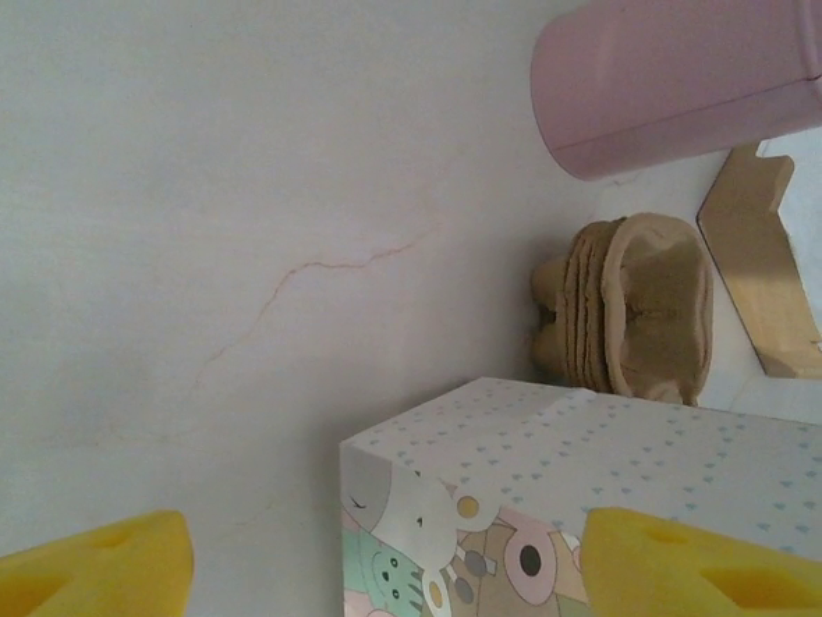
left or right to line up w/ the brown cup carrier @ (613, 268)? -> right
